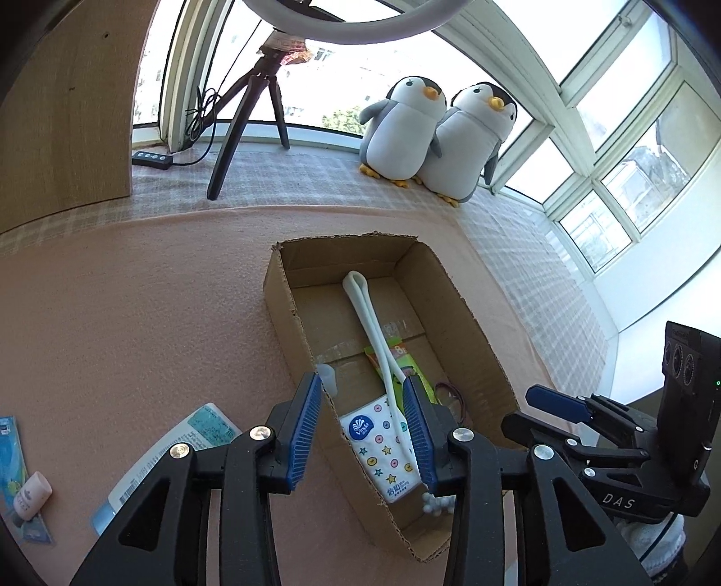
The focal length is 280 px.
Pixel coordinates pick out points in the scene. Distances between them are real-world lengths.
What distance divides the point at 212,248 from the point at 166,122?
0.247 m

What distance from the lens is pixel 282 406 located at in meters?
0.092

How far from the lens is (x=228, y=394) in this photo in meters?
0.187

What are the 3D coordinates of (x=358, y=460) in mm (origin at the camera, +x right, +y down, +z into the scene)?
(-2, 88, 142)

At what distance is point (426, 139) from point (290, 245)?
36.7 cm

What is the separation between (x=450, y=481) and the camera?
0.202ft

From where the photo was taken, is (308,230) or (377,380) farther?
(308,230)

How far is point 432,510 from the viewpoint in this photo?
158 millimetres

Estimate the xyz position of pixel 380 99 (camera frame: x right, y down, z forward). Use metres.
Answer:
(0.036, -0.403, 0.428)

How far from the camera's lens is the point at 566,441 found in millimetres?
109

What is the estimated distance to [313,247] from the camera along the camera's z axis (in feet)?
0.748

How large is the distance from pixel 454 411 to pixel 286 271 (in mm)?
212

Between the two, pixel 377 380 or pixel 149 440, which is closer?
pixel 149 440

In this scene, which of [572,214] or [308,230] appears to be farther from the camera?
[572,214]

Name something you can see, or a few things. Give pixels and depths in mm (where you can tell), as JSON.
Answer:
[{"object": "open cardboard box", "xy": [289, 316], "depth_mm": 185}, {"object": "blue cap", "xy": [102, 518]}, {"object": "small translucent cap", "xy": [327, 379]}, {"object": "small pink-capped tube", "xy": [32, 494]}]

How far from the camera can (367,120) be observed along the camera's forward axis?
15.75 inches

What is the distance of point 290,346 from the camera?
0.649ft

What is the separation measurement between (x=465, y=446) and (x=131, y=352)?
0.231 m
